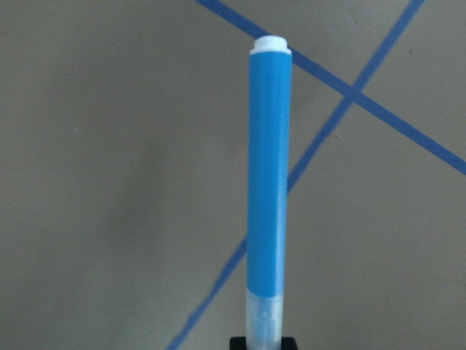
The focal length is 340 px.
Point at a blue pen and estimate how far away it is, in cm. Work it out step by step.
Pixel: (271, 54)
Edge pixels: (248, 192), (286, 193)
Apparent size = √((286 − 248)² + (193 − 192)²) = 38 px
True size ≈ 1.4 cm
Distance = focal length × true size ÷ apparent size = 340 × 1.4 ÷ 38 = 12.5 cm
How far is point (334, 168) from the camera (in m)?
0.31
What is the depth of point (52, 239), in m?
0.31
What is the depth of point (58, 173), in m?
0.30
